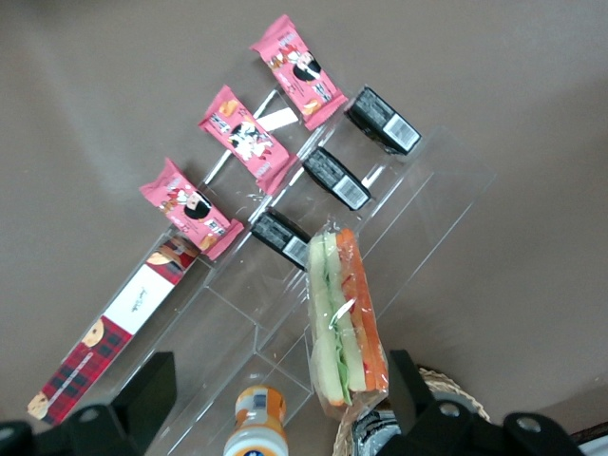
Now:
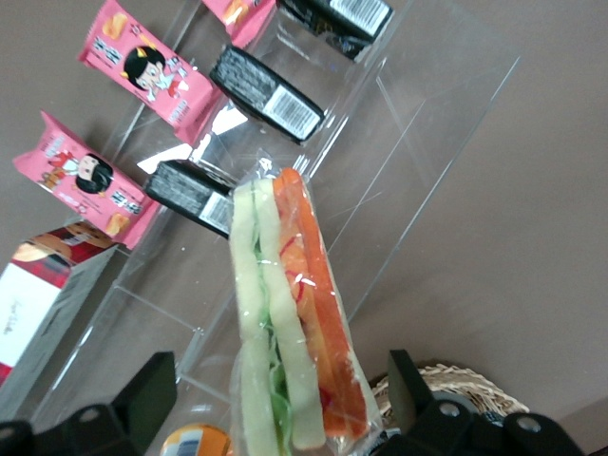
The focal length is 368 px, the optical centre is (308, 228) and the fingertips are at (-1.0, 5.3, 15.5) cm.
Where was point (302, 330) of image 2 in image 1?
[354, 330]
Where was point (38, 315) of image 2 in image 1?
[156, 302]
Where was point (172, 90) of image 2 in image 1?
[261, 155]
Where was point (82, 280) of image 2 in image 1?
[180, 279]
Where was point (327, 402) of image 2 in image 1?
[366, 369]
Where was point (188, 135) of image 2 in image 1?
[266, 185]
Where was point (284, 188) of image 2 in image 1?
[343, 242]
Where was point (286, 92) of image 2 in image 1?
[349, 179]
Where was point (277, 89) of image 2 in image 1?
[344, 177]
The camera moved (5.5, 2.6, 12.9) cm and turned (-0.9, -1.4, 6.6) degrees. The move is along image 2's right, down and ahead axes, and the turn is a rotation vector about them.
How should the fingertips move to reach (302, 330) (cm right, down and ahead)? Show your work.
In image 1: (354, 330)
Lens distortion: small
With the camera's turn undone = (354, 330) rotated by (0.9, 1.4, -6.6) degrees = (374, 318)
Shift in x = 374 - 302 = 72 px
Pixels from centre = 374 - 308 = 66 px
Depth = (focal length * move right - pixels from centre * move ahead) / shift = (368 * 5.5 - 66 * 12.9) / 72 = (2024 - 851.4) / 72 = 1172.6 / 72 = 16.3 cm
Right of the camera = (x - centre x) * depth / focal length = (302 - 308) * 16.3 / 368 = -0.3 cm
Down from the camera = (y - centre y) * depth / focal length = (330 - 228) * 16.3 / 368 = 4.5 cm
From the fingertips = (right, down, depth) - fingertips = (-0.3, 4.5, 16.3) - (-1.0, 5.3, 15.5) = (0.7, -0.8, 0.8) cm
Would the fingertips close on that exact spot? maybe
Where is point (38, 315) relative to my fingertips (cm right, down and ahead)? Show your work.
In image 1: (156, 302)
Lens distortion: small
With the camera's turn undone = (156, 302) rotated by (0.9, 1.4, -6.6) degrees = (176, 312)
Shift in x = 176 - 38 = 138 px
Pixels from centre = 176 - 308 = -132 px
Depth = (focal length * move right - pixels from centre * move ahead) / shift = (368 * 5.5 - (-132) * 12.9) / 138 = (2024 - (-1702.8)) / 138 = 3726.8 / 138 = 27.0 cm
Right of the camera ~ -20.1 cm
Down from the camera ~ 6.5 cm
From the fingertips = (right, down, depth) - fingertips = (-20.1, 6.5, 27.0) - (-1.0, 5.3, 15.5) = (-19.1, 1.2, 11.5) cm
Would the fingertips close on that exact spot? no
